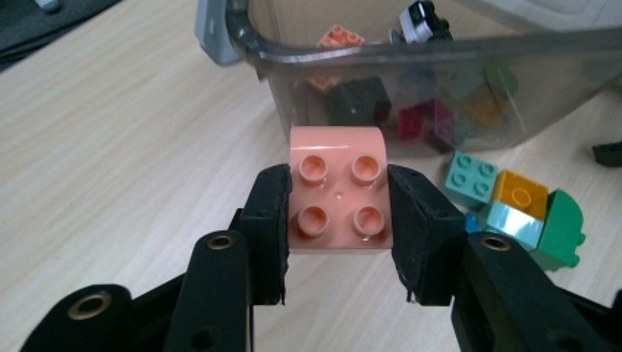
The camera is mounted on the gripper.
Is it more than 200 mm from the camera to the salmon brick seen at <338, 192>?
No
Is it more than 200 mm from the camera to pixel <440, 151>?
Yes
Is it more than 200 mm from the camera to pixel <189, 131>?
Yes
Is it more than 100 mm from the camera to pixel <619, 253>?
Yes
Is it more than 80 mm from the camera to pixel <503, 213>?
Yes
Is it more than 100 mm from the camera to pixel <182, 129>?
Yes
